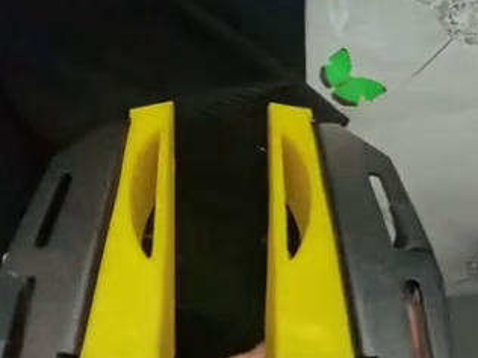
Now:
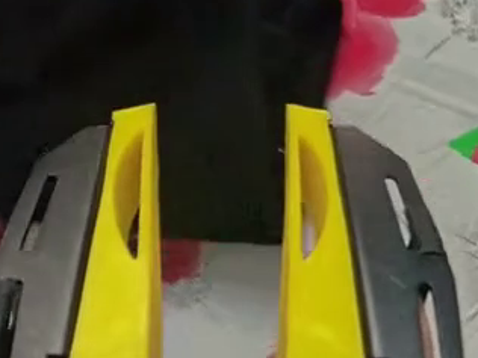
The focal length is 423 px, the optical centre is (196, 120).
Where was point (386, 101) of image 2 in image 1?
out of view
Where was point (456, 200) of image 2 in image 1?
out of view
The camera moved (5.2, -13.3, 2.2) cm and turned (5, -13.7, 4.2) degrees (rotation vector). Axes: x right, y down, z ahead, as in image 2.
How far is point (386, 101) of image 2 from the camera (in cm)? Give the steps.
Same point in image 1: out of view, so can't triangulate
Depth ≈ 23.7 cm
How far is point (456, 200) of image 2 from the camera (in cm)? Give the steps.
Same point in image 1: out of view, so can't triangulate
Depth ≈ 19.8 cm
